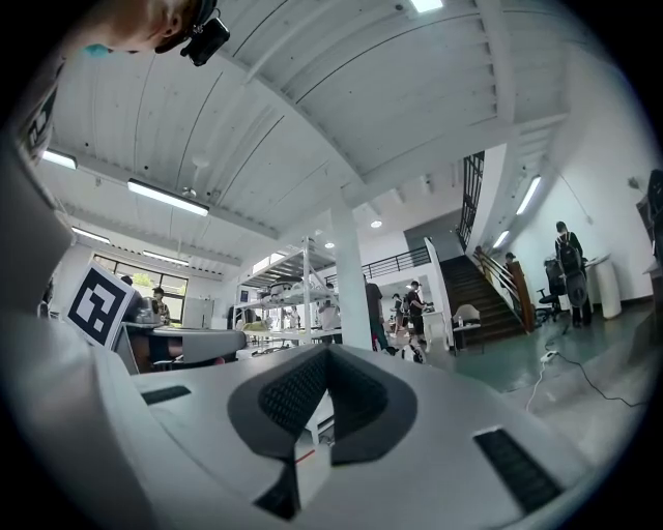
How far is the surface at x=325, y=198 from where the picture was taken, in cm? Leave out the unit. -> 210.8
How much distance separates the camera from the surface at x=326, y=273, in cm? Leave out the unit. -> 633.5
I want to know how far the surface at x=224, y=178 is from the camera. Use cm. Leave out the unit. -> 156.6
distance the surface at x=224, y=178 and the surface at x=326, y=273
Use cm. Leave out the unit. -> 512.7
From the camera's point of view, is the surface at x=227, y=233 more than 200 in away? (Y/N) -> N
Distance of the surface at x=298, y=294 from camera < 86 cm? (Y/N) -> N
